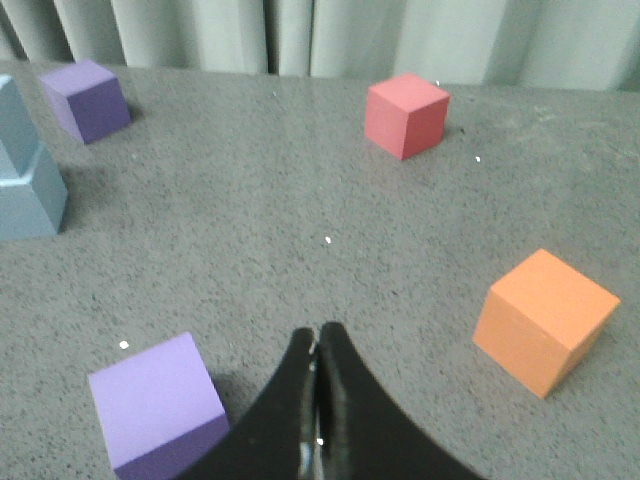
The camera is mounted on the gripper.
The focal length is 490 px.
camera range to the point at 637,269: 42 centimetres.
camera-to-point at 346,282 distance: 41 centimetres.
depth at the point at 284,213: 47 centimetres.
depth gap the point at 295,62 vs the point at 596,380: 31 centimetres.
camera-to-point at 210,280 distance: 41 centimetres.
